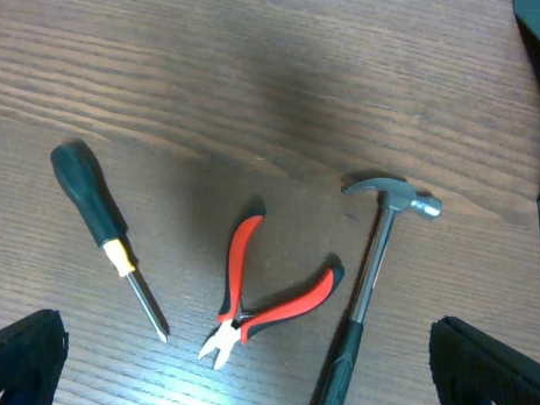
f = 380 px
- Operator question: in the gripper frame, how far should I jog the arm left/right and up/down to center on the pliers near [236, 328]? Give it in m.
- 0.008 m left, then 0.110 m down
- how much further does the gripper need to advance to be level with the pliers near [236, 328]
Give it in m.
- 0.112 m
